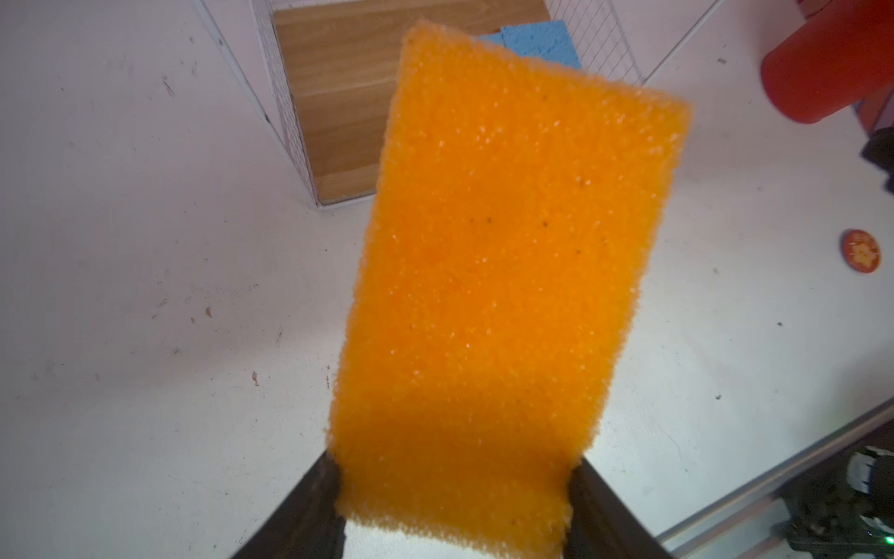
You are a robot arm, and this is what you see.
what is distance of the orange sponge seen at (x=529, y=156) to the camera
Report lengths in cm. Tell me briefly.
The camera sees the orange sponge seen at (x=529, y=156) at a depth of 6.9 cm.
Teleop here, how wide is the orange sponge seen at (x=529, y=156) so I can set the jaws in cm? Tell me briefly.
The width across the orange sponge seen at (x=529, y=156) works out to 6.4 cm.
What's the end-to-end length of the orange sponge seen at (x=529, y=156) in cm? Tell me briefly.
Judging from the image, the orange sponge seen at (x=529, y=156) is about 10.7 cm long.
